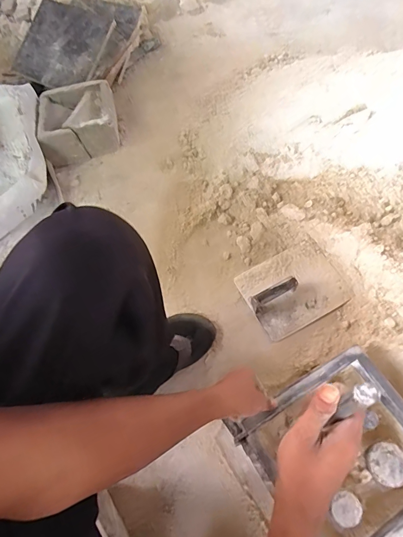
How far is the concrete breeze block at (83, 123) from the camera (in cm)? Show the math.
Endpoints: (37, 132), (117, 116)
Physical size: about 22.7 cm
Size in the image = sqrt((117 - 37)^2 + (132 - 116)^2) = 82 px
Focal length: about 360 px
Depth = focal length * physical size / size in the image = 360 * 22.7 / 82 = 99.7 cm
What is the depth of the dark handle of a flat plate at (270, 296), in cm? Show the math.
Endpoints: (252, 306), (297, 281)
Physical size: about 10.9 cm
Size in the image = sqrt((297 - 252)^2 + (306 - 281)^2) = 51 px
Depth = focal length * physical size / size in the image = 360 * 10.9 / 51 = 76.9 cm
